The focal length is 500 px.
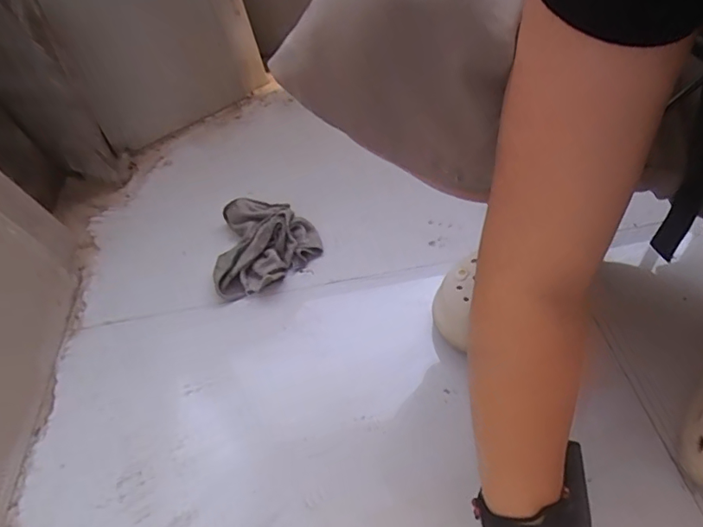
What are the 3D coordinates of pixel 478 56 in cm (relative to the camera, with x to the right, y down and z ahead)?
(6.8, -11.1, 26.4)

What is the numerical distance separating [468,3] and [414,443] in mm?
422

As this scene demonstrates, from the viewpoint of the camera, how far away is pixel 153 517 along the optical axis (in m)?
0.510

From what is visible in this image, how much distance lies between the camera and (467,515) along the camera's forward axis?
1.542 feet

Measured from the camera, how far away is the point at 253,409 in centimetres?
56.6

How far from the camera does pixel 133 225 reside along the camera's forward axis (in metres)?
0.800

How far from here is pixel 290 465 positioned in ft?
1.728

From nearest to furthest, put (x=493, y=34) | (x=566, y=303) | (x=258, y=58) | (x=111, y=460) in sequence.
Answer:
1. (x=493, y=34)
2. (x=566, y=303)
3. (x=111, y=460)
4. (x=258, y=58)

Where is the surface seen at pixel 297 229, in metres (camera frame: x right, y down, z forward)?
(-0.075, -0.049, 0.724)

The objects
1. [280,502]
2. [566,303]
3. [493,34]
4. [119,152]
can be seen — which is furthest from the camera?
[119,152]

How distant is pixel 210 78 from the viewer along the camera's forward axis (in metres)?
1.101

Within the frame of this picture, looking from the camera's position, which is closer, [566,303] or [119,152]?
[566,303]

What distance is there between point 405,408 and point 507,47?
1.315ft

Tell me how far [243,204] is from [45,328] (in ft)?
0.992

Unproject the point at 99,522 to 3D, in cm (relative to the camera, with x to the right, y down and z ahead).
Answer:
(-24.5, 25.3, 51.3)

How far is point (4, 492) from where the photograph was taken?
544 mm

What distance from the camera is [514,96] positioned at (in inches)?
9.91

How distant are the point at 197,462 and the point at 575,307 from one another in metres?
0.422

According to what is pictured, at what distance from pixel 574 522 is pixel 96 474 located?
46.9 cm

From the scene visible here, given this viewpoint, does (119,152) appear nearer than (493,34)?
No

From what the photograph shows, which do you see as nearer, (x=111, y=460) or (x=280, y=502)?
(x=280, y=502)

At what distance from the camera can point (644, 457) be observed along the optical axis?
468 mm

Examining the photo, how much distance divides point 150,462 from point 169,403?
6.6 cm
